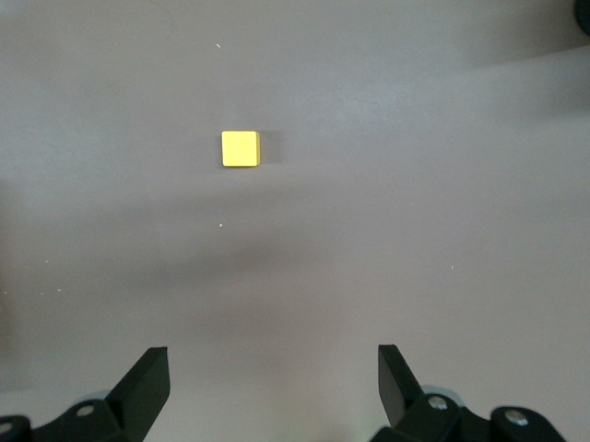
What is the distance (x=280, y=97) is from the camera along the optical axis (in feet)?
1.785

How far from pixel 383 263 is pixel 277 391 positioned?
30.9cm

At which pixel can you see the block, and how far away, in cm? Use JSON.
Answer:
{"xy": [241, 148], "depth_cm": 50.9}

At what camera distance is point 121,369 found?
2.167 ft

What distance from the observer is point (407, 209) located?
0.573 m

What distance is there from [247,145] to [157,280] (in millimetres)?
294

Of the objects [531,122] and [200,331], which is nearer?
[531,122]

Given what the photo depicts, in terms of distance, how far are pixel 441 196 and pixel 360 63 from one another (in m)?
0.240

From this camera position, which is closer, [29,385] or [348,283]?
[348,283]

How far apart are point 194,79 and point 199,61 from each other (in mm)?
28

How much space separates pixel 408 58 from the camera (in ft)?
1.721

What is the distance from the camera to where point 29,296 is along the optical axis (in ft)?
2.083

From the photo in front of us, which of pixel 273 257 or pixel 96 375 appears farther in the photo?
pixel 96 375

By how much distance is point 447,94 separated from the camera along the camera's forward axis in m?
0.533

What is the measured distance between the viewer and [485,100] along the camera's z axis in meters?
0.533

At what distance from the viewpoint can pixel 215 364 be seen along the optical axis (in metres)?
0.649

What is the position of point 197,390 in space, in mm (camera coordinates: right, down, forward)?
(-186, 316, 663)

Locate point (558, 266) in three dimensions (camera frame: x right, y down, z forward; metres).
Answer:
(0.431, 0.073, 0.583)
